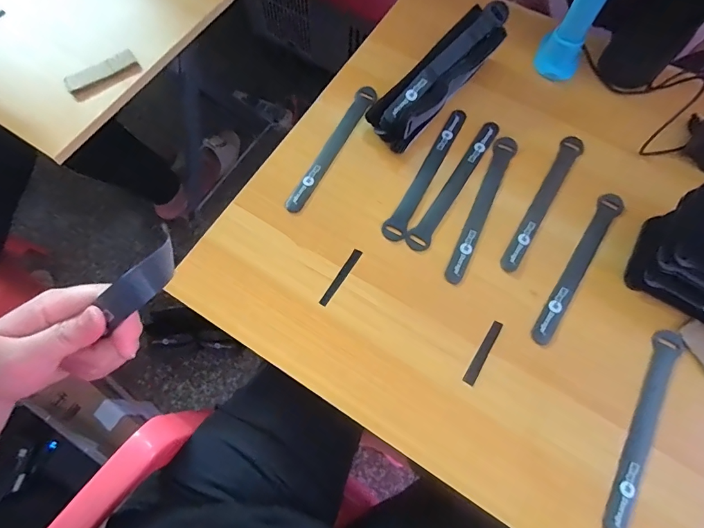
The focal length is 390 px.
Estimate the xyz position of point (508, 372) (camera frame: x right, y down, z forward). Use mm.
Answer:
(156, 109, 402)

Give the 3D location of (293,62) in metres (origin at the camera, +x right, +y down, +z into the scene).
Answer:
(-0.176, -0.603, 1.174)

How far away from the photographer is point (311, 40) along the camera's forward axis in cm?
114.8

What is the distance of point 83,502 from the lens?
35.6cm

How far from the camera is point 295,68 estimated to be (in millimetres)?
1181

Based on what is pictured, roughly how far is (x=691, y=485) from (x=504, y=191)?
0.33m

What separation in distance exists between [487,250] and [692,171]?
27.8cm

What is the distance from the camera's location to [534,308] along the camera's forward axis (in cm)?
42.0

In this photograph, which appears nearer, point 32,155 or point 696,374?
point 696,374

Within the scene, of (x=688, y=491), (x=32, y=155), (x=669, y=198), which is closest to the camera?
(x=688, y=491)

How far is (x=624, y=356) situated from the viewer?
406 millimetres

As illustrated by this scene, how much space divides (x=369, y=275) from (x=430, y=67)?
27.0 cm

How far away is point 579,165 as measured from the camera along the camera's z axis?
1.636ft

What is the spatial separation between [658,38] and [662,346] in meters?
0.39

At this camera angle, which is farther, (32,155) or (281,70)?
(281,70)

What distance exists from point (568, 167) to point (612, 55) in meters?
0.20

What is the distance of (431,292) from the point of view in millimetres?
428

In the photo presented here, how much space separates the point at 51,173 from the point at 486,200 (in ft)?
3.62

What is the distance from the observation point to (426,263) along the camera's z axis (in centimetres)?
43.6

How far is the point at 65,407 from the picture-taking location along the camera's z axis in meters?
0.72

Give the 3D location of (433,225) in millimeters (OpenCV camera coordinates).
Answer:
(92, -44, 453)

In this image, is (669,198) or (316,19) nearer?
(669,198)

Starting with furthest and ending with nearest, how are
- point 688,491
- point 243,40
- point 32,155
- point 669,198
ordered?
1. point 243,40
2. point 32,155
3. point 669,198
4. point 688,491
